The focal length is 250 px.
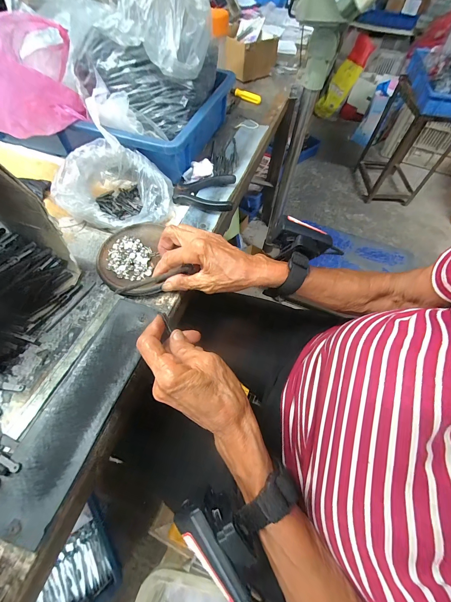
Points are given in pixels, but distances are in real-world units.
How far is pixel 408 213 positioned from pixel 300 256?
1.426m

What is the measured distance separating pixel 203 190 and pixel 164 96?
0.489 ft

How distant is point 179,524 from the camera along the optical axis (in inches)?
7.68

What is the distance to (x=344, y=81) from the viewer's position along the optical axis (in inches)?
67.25

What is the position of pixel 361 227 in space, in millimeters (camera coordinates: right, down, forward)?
(710, -384, 1325)

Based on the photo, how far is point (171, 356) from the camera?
20.8 cm

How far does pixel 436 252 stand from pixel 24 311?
155.6 cm

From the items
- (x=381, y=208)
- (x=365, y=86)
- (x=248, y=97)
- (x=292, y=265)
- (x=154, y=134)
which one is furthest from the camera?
(x=365, y=86)

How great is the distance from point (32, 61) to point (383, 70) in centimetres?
235.8

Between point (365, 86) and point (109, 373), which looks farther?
point (365, 86)

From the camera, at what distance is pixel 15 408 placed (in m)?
0.246

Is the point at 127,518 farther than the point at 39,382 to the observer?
Yes

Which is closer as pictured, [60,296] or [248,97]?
[60,296]

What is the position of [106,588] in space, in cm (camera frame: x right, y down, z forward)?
(-27.7, 66.8, 59.2)

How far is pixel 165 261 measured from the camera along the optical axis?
0.934 feet

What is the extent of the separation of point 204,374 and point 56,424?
0.146 meters

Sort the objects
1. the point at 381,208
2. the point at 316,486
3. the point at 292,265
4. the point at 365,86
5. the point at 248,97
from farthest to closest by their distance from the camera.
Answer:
the point at 365,86
the point at 381,208
the point at 248,97
the point at 292,265
the point at 316,486

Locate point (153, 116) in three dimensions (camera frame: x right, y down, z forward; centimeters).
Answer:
(-11.4, -29.3, 40.3)

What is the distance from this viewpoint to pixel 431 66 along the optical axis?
1017 millimetres

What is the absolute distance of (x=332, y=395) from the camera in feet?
0.874

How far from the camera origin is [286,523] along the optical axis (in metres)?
0.189

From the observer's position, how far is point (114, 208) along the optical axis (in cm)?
38.5

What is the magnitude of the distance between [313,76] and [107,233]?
2.038ft
